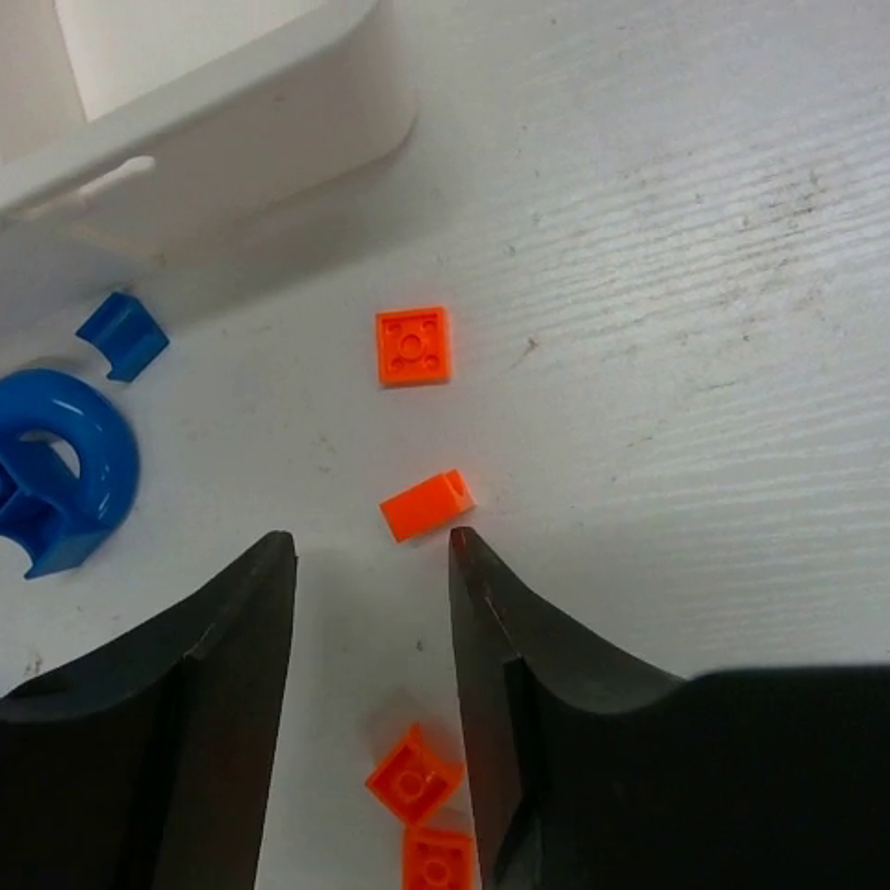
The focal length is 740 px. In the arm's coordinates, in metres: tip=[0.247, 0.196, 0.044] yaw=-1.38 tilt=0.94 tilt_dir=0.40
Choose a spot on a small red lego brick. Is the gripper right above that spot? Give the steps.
Small red lego brick: pixel (412, 779)
Where the gripper would land: (399, 536)
Offset right in the image ~ 0.003 m
Offset up in the image ~ -0.055 m
Image right, in the arm's axes = (cos(yaw), sin(yaw)) = (cos(-1.38), sin(-1.38)) = (0.190, -0.982)
Image up, in the arm's axes = (-sin(yaw), cos(yaw)) = (0.982, 0.190)
Move = offset right * image right + offset up * image up = 0.003 * (0.190, -0.982) + (-0.055) * (0.982, 0.190) = (-0.053, -0.013) m
Target = tip + move = (0.247, 0.196) + (-0.053, -0.013) = (0.194, 0.183) m
Length of the move = sqrt((-0.053)**2 + (-0.013)**2) = 0.055 m
Lined up (within 0.02 m)? 0.055 >= 0.02, so no
